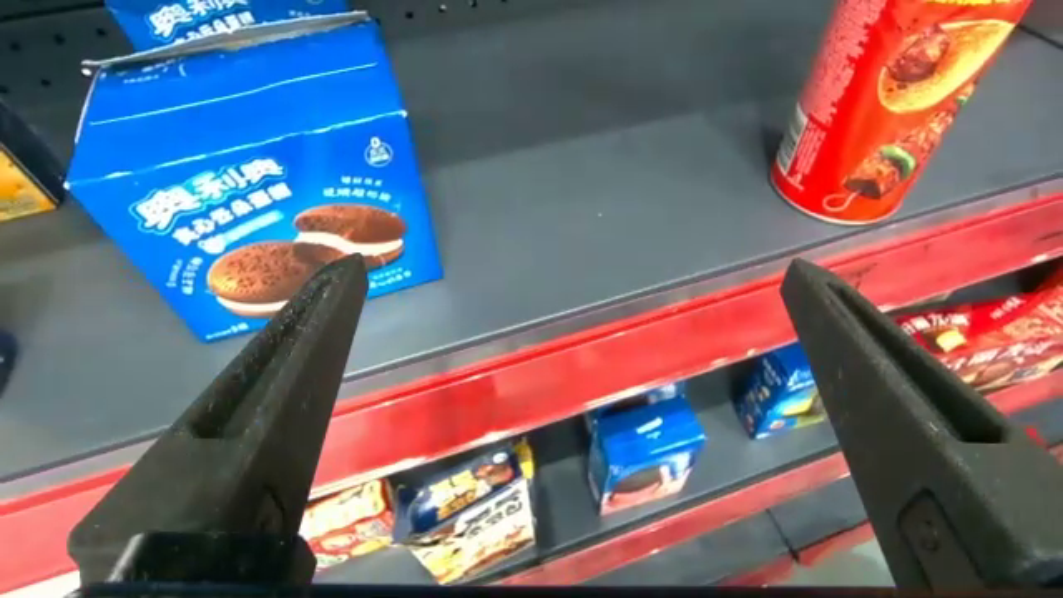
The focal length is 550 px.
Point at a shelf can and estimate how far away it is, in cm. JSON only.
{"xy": [879, 100], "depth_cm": 22.5}
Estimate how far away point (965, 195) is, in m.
0.279
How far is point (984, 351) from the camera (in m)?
0.550
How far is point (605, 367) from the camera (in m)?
0.245
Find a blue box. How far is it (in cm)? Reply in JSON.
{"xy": [249, 183], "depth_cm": 19.0}
